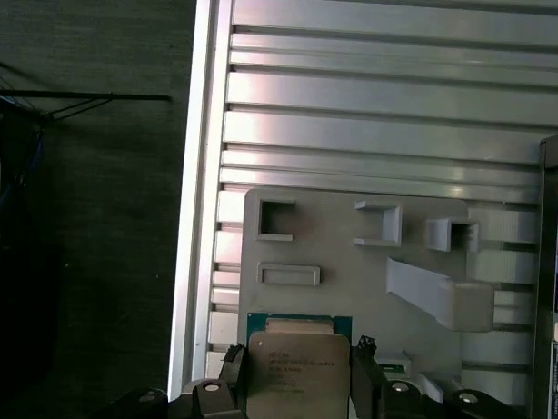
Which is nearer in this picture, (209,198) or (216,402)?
(216,402)

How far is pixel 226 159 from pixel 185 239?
0.292 feet

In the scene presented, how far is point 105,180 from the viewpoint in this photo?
121.1cm

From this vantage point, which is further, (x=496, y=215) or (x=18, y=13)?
(x=18, y=13)

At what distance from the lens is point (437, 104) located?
14.14 inches

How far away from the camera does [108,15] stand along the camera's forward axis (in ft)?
4.08

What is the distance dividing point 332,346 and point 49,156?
4.467 feet

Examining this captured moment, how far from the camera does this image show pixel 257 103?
36.2cm

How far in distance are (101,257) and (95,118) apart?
0.47 metres

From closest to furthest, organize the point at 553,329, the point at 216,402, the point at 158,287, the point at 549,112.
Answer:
1. the point at 216,402
2. the point at 553,329
3. the point at 549,112
4. the point at 158,287

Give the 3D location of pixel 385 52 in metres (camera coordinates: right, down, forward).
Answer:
(0.107, -0.157, 0.362)

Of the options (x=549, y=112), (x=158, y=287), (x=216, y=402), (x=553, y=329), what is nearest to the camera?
(x=216, y=402)

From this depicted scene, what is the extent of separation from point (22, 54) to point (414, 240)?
1.48m

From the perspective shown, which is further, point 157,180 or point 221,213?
point 157,180

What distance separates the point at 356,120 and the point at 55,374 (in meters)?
1.33

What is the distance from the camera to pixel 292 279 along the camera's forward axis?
1.098ft

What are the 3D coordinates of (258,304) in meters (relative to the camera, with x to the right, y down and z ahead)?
(-0.020, 0.091, 0.345)

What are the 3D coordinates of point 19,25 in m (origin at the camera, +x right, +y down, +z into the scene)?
(-0.910, -0.644, 1.253)

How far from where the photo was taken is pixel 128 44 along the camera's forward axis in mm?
1237

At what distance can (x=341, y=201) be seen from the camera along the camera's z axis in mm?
350

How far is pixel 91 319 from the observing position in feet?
3.88

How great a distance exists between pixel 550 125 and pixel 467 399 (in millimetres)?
357

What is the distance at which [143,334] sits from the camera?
117.6 cm
